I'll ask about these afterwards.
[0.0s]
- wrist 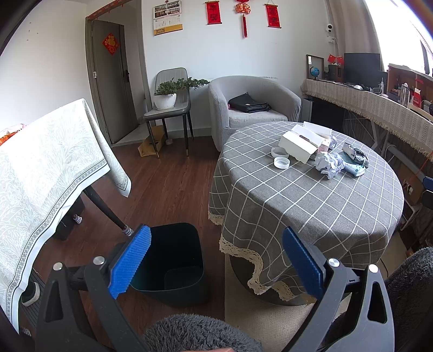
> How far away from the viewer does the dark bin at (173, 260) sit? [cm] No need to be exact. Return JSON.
{"value_cm": 62}
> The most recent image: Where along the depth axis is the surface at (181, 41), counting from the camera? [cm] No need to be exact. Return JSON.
{"value_cm": 125}
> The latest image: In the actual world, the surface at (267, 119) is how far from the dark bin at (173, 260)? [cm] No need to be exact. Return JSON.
{"value_cm": 111}
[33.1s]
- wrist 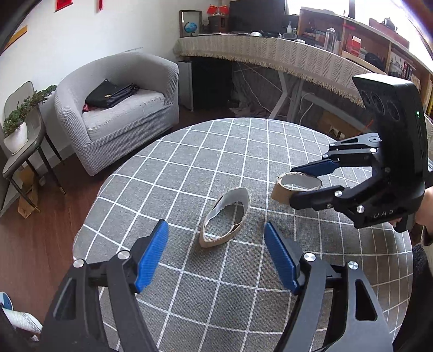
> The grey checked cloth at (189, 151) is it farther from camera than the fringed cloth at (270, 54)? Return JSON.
{"value": false}
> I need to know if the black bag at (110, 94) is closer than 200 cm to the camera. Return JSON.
{"value": true}
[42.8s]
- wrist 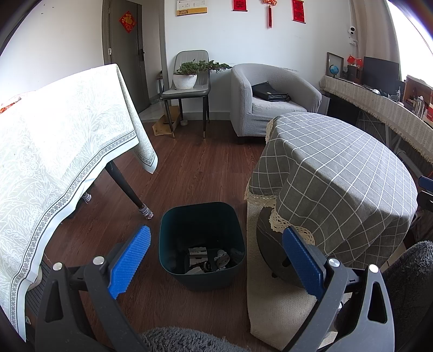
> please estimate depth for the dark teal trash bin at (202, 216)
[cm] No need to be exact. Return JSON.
{"value_cm": 54}
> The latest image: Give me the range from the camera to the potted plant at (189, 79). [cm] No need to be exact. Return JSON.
{"value_cm": 124}
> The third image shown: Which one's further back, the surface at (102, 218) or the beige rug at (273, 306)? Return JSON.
{"value": "surface at (102, 218)"}
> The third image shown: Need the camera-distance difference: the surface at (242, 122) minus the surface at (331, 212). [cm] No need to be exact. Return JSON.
{"value_cm": 93}
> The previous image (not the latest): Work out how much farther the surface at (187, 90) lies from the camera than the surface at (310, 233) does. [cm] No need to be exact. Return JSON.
{"value_cm": 114}
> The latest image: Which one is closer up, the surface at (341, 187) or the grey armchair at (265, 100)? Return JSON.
{"value": "surface at (341, 187)"}
